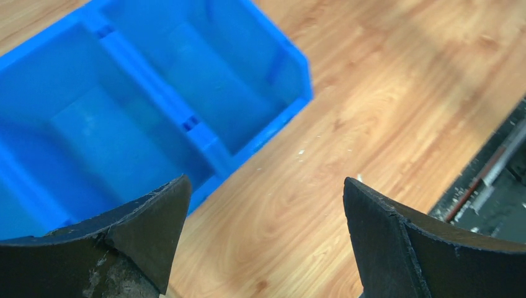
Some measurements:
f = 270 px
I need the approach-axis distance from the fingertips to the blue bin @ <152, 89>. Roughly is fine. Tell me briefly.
145 mm ahead.
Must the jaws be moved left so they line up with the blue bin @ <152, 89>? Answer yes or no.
yes
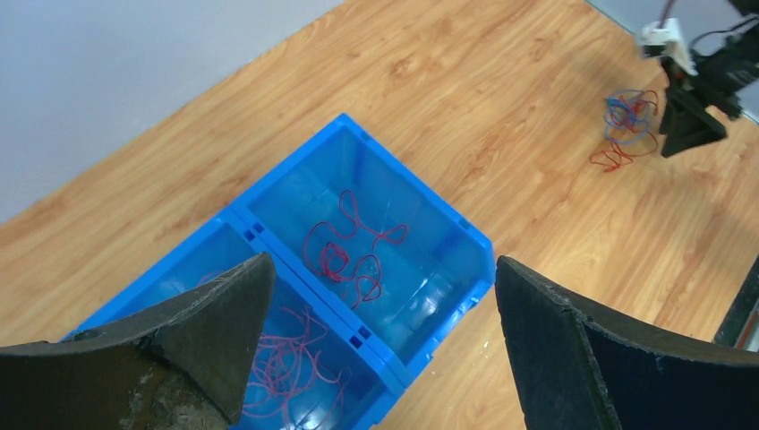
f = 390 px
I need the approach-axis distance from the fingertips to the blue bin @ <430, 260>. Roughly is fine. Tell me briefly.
177 mm ahead.
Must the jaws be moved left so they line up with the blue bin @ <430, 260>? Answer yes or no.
no
